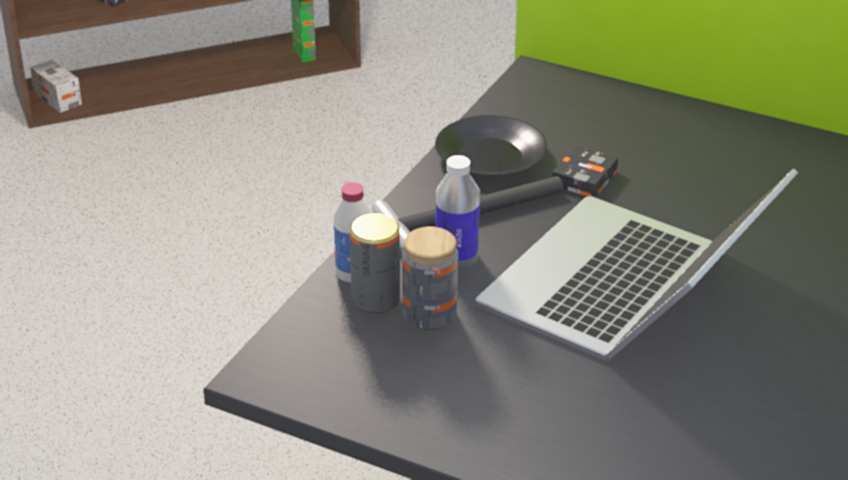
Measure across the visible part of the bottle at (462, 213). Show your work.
Physical size ~ 5.7 cm
Edges: (436, 213), (478, 213)
Size in the image = 478 - 436 = 42 px
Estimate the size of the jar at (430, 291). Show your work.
Physical size ~ 13.5 cm
Edges: (430, 227), (430, 329)
Size in the image = 329 - 227 = 102 px
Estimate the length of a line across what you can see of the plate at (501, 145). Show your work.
Physical size ~ 17.0 cm
Edges: (435, 145), (546, 145)
Size in the image = 546 - 435 = 111 px
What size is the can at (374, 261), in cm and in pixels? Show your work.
Physical size ~ 13.3 cm
Edges: (374, 214), (375, 313)
Size in the image = sqrt((375 - 374)**2 + (313 - 214)**2) = 99 px
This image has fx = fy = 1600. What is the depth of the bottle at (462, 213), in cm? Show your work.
Distance = focal length * physical size / size in the image = 1600 * 5.7 / 42 = 217.1 cm
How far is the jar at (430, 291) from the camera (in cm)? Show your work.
Distance = focal length * physical size / size in the image = 1600 * 13.5 / 102 = 211.8 cm
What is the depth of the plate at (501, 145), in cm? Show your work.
Distance = focal length * physical size / size in the image = 1600 * 17.0 / 111 = 245.0 cm
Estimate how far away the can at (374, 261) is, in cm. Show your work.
Distance = focal length * physical size / size in the image = 1600 * 13.3 / 99 = 214.9 cm
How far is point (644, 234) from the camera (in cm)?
226.5
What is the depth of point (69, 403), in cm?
318.4
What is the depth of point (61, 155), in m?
3.928
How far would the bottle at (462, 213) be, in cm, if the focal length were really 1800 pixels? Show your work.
Distance = focal length * physical size / size in the image = 1800 * 5.7 / 42 = 244.3 cm
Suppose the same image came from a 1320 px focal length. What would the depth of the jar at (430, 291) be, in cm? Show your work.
Distance = focal length * physical size / size in the image = 1320 * 13.5 / 102 = 174.7 cm
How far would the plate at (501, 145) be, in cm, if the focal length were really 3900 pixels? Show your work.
Distance = focal length * physical size / size in the image = 3900 * 17.0 / 111 = 597.3 cm
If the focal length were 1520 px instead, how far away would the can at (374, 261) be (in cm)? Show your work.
Distance = focal length * physical size / size in the image = 1520 * 13.3 / 99 = 204.2 cm
